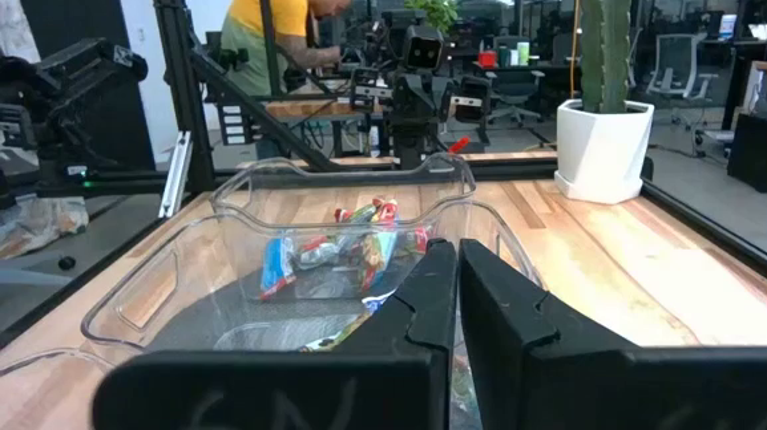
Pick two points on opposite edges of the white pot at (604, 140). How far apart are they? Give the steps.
Real size ≈ 13.3 cm
Opposite edges: (601, 202), (605, 114)
Size in the image = √((605 − 601)² + (202 − 114)²) = 88 px
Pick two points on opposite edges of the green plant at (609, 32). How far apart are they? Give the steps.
Real size ≈ 6.1 cm
Opposite edges: (583, 32), (628, 32)
Size in the image = 628 − 583 = 45 px
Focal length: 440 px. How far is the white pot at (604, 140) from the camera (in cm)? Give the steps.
Depth = focal length × real size / size in the image = 440 × 13.3 / 88 = 66.5 cm
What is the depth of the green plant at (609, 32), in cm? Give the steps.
Depth = focal length × real size / size in the image = 440 × 6.1 / 45 = 59.6 cm
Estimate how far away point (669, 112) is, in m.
4.824
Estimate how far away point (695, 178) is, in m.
3.284
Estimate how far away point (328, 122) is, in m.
1.727
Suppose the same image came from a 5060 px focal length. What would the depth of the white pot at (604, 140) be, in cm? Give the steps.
Depth = focal length × real size / size in the image = 5060 × 13.3 / 88 = 764.8 cm
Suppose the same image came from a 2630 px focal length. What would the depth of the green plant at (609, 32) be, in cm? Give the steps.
Depth = focal length × real size / size in the image = 2630 × 6.1 / 45 = 356.5 cm
